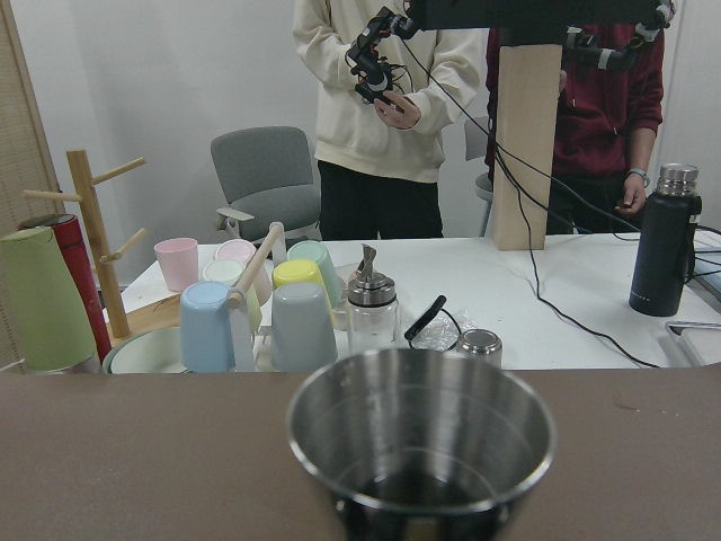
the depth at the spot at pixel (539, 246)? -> About 1078 millimetres
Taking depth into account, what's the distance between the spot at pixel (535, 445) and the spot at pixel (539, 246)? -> About 862 millimetres
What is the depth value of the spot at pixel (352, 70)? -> About 1161 millimetres
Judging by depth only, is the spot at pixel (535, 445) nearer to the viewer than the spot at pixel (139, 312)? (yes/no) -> Yes
